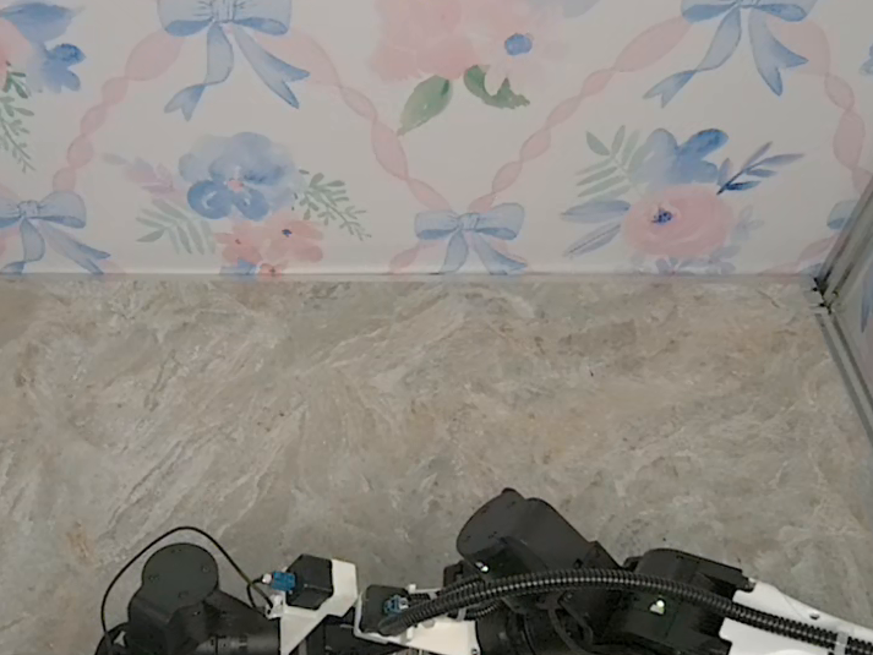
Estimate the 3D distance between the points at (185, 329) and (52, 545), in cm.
33.2
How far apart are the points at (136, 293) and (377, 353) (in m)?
0.34
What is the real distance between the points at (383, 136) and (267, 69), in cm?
16.1
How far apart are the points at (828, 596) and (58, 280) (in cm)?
100.0
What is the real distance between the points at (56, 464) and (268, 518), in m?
0.26
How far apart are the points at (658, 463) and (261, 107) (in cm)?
61.9
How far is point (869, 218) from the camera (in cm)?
116.0
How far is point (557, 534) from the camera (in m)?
0.58
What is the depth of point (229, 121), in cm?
107.8
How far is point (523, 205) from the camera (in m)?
1.18
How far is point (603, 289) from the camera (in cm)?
123.5
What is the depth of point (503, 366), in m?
1.14
